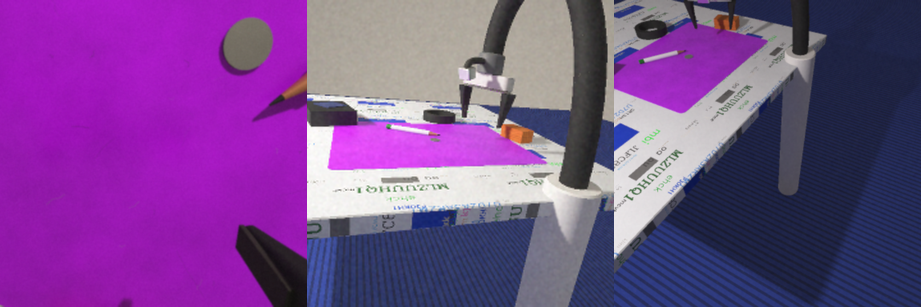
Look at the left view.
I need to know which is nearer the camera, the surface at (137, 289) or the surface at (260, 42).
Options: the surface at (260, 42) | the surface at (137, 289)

the surface at (260, 42)

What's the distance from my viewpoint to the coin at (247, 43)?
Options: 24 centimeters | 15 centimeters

15 centimeters

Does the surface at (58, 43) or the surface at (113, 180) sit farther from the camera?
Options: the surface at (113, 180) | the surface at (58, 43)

the surface at (113, 180)

